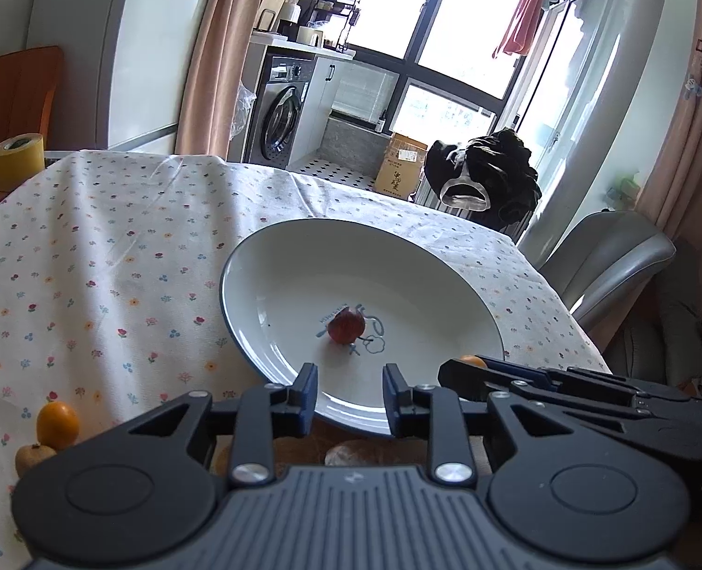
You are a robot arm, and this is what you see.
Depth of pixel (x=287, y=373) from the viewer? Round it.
20 centimetres.
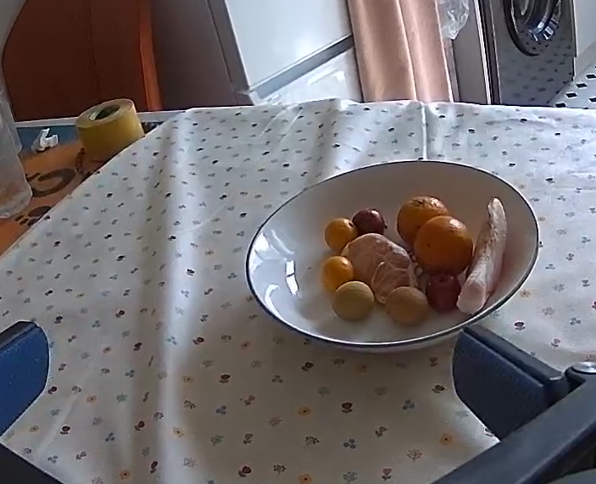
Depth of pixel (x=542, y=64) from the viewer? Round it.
200 centimetres.
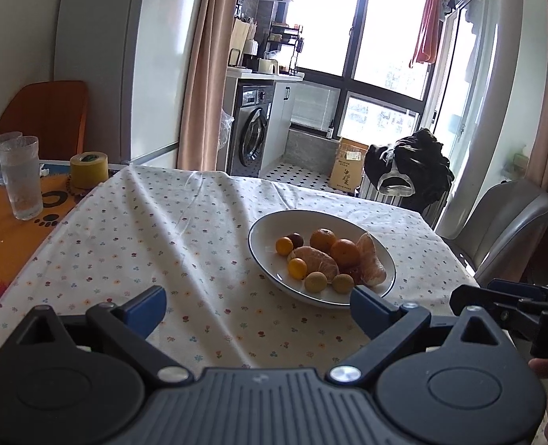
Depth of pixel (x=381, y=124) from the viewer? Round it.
272 centimetres.
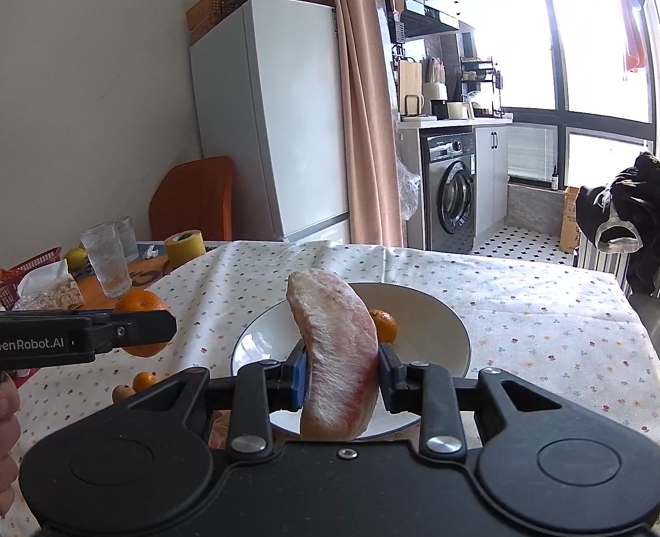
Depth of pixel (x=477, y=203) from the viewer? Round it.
209 centimetres.
